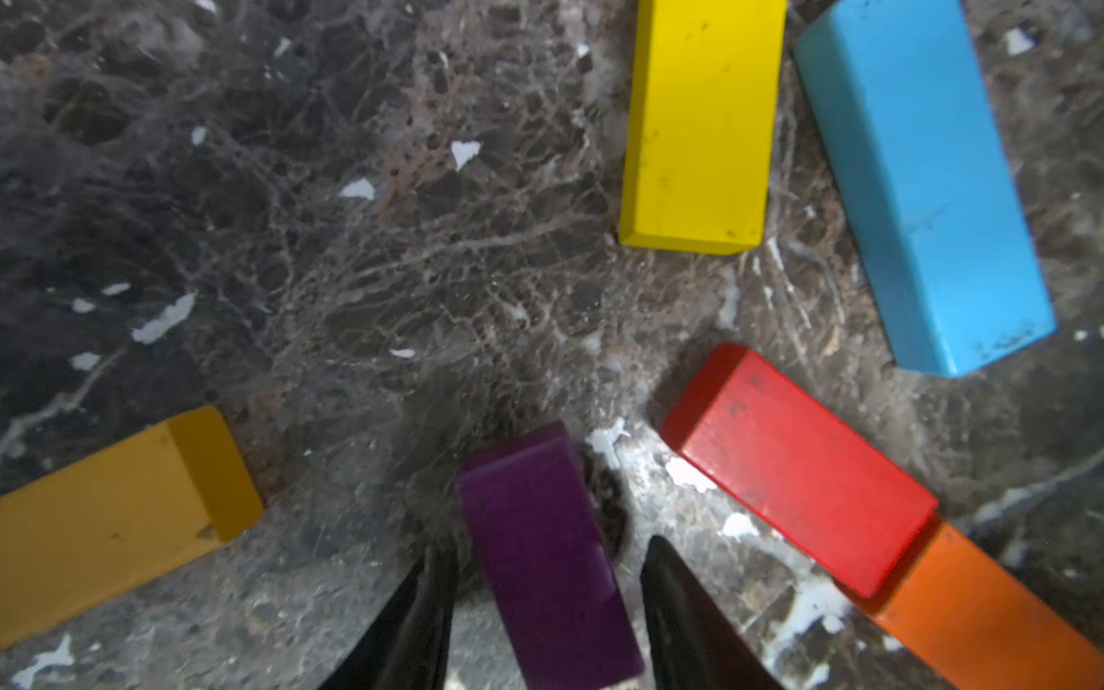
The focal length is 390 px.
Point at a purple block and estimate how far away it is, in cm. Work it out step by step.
Location: (538, 538)
Opposite edges: (490, 588), (605, 546)
Apparent span = sqrt((605 - 490)^2 + (588 - 546)^2) = 122 px
Real span: about 2.9 cm
Depth = focal length * real span / apparent span = 390 * 2.9 / 122 = 9.3 cm
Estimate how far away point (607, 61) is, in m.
0.099
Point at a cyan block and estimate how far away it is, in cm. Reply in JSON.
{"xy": [920, 179], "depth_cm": 8.9}
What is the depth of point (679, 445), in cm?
9.2
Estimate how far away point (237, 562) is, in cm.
10.2
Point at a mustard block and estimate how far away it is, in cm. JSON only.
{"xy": [119, 519], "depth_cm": 8.6}
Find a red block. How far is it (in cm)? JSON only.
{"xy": [794, 466], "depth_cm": 9.2}
